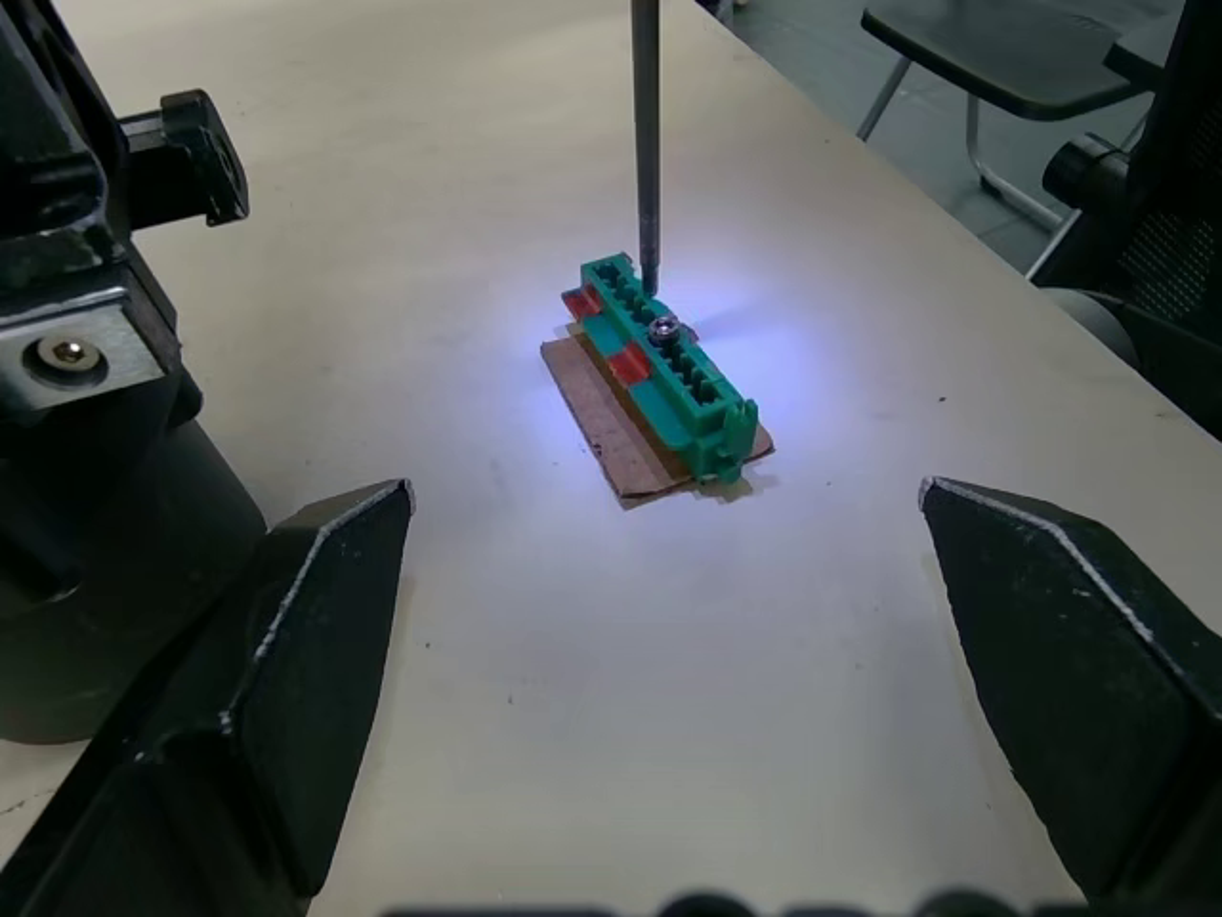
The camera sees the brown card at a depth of 12.1 cm.
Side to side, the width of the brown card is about 1.0 cm.
